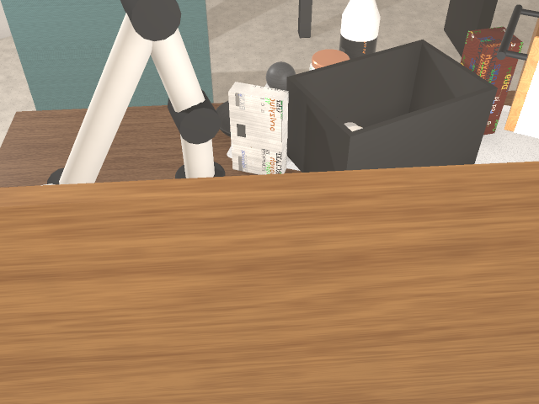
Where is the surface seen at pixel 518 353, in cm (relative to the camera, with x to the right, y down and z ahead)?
(23.8, 14.5, 55.3)

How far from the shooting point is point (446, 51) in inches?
127.04

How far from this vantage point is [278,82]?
4.095 feet

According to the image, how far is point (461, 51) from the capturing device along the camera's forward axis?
10.366ft

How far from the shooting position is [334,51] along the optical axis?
1167 millimetres

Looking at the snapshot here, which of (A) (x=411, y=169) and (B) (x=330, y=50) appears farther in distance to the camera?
(B) (x=330, y=50)

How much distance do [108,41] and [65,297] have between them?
85.87 inches

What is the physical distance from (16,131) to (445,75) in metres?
0.857

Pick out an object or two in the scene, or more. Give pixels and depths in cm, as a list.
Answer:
- ball [279, 75]: 124.2 cm

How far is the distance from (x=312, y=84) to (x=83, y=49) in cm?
170.5

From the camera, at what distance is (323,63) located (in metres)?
1.132

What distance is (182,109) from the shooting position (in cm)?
90.6

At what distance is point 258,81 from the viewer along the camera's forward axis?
9.840 ft

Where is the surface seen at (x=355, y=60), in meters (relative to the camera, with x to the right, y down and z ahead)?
(0.158, -0.259, 1.056)

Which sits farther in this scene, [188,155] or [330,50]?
[330,50]

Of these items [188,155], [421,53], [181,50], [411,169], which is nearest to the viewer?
[411,169]

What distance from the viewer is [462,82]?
1.042m

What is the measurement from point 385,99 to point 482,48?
204 millimetres
